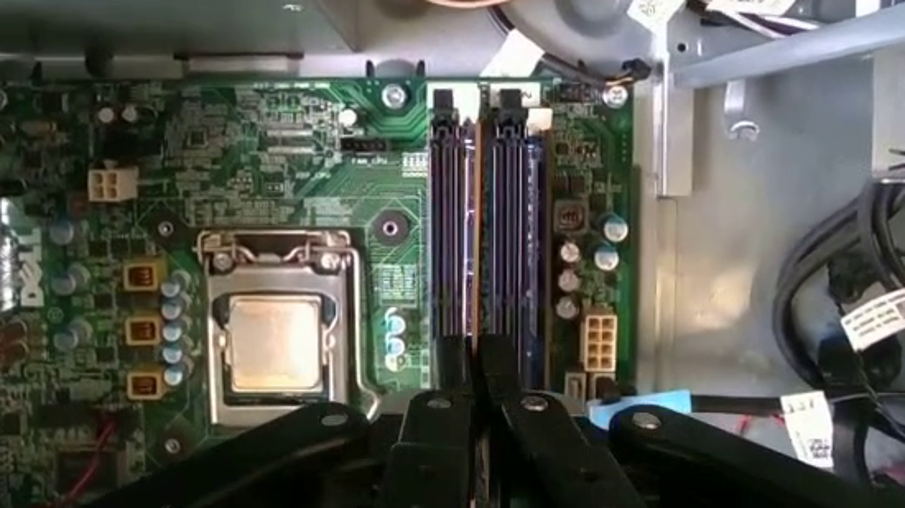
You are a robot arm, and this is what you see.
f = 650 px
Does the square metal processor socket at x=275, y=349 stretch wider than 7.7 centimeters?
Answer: No.
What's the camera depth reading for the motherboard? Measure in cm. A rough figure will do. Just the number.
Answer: 21
